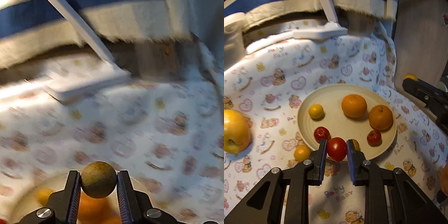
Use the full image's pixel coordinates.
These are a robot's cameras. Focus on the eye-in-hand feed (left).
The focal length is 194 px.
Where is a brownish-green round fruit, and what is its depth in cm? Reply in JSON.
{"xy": [98, 179], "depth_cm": 11.1}
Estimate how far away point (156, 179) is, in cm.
29.4
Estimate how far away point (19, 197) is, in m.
0.257
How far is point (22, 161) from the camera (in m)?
0.319
